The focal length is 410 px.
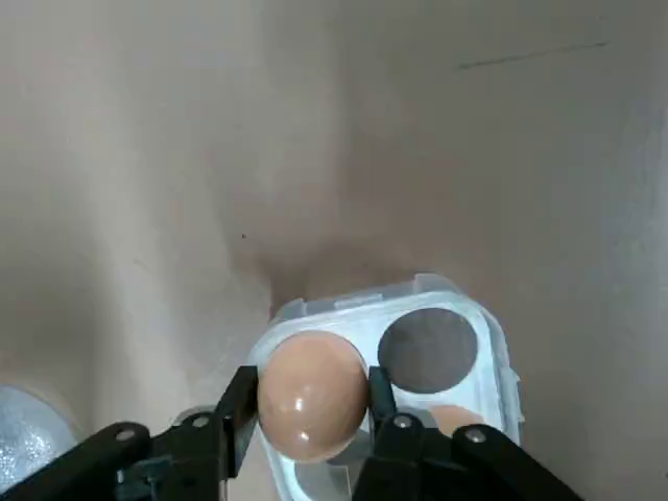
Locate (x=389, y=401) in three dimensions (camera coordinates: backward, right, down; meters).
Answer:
(-0.123, 0.016, 0.044)

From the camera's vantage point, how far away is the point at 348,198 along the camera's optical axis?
0.598 ft

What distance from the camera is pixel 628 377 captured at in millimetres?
200

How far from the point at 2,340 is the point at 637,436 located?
0.327 metres

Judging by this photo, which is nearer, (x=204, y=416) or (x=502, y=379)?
(x=204, y=416)

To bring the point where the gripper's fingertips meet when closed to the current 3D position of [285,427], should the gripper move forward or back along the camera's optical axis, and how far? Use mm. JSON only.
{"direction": "back", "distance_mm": 25}

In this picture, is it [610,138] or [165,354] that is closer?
[610,138]

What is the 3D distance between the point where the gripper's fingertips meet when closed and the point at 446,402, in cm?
6.2

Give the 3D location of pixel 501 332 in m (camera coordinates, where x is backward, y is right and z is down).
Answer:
(-0.185, 0.076, 0.035)

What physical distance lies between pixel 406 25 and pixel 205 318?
0.522ft

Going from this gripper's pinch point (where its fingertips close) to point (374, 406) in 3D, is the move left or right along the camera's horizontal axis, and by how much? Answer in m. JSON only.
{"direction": "right", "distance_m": 0.020}

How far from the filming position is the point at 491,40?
0.166 m

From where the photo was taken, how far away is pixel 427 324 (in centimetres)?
17.9

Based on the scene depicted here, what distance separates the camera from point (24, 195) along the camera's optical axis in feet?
0.605

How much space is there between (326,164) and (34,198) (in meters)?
0.135

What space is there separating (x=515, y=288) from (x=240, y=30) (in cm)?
16.7

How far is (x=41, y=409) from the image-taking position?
0.201 m

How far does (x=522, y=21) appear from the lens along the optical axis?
0.539 feet

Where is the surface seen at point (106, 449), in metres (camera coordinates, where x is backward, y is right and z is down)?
(-0.096, -0.055, 0.046)

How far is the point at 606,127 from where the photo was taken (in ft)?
0.568

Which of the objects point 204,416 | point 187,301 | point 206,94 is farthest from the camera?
point 187,301

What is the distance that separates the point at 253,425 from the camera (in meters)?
0.139

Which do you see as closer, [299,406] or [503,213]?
[299,406]

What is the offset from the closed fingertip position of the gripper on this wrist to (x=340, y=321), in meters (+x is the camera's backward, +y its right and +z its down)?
(-0.013, 0.010, -0.023)

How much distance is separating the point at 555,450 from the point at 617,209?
5.01 inches

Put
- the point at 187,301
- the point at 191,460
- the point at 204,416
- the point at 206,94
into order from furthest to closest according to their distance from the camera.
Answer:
the point at 187,301 → the point at 206,94 → the point at 204,416 → the point at 191,460

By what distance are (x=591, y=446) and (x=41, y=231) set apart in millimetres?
294
